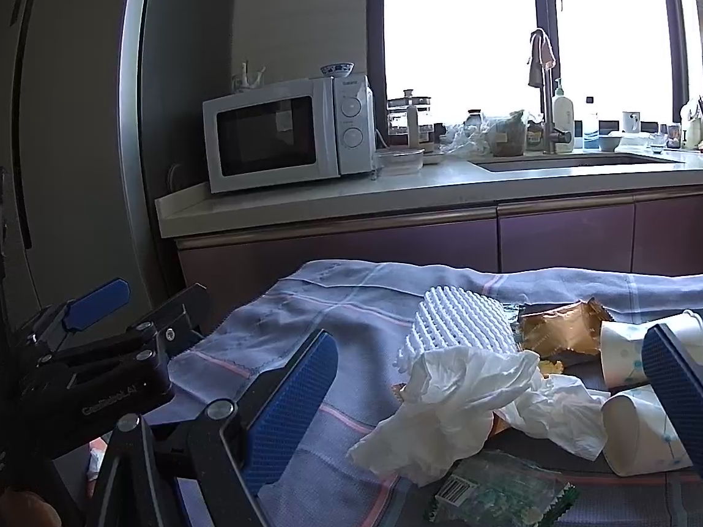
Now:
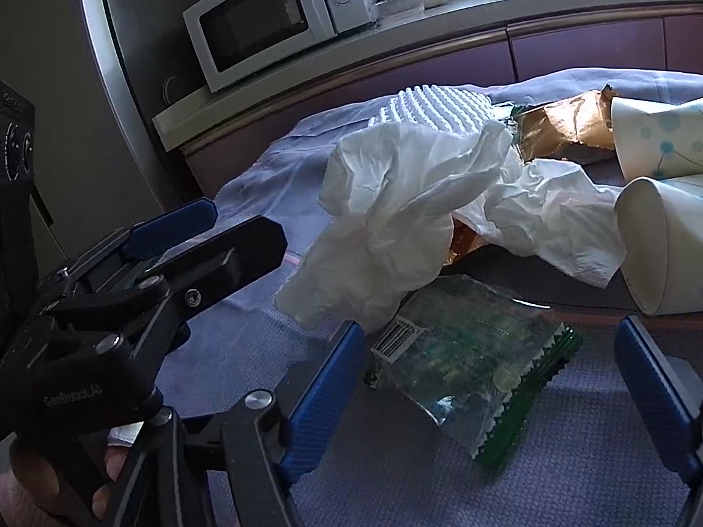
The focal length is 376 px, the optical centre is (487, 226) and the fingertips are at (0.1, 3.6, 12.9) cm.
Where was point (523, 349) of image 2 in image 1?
[544, 498]
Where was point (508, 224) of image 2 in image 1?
[532, 419]
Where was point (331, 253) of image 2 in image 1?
[401, 427]
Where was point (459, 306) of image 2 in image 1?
[499, 471]
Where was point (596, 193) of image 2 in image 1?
[589, 398]
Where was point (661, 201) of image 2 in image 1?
[635, 411]
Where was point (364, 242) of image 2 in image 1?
[434, 425]
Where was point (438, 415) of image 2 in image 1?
out of view
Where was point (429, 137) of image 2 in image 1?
[484, 357]
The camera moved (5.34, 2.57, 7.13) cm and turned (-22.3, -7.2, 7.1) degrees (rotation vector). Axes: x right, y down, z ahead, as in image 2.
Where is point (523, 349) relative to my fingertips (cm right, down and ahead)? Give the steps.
In image 1: (544, 498)
Lens distortion: too large to triangulate
Depth ≈ 12.3 cm
Right of the camera ≈ 1.2 cm
Down from the camera ≈ 4.2 cm
Offset = (right, down, depth) - fingertips = (1.2, 4.2, 12.3) - (0.1, 3.6, 12.9) = (1.1, 0.6, -0.6) cm
Between the fingers? yes
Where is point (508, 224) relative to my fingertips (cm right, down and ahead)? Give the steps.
In image 1: (532, 419)
Lens distortion: too large to triangulate
Depth ≈ 14.9 cm
Right of the camera = (x - centre x) × depth / focal length = (508 - 487) × 14.9 / 376 = 0.8 cm
Down from the camera = (y - centre y) × depth / focal length = (224 - 226) × 14.9 / 376 = -0.1 cm
Offset = (right, down, depth) - fingertips = (0.8, -0.1, 14.9) - (0.1, 3.6, 12.9) = (0.7, -3.7, 2.0) cm
Between the fingers? no
